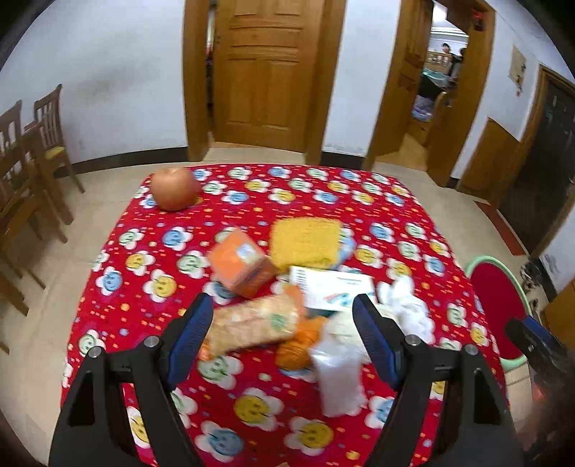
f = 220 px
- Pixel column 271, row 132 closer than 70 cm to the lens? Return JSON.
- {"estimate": false}
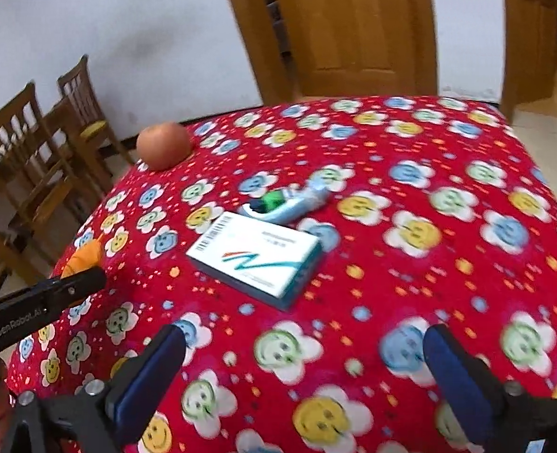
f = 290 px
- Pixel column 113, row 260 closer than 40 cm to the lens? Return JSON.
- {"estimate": true}
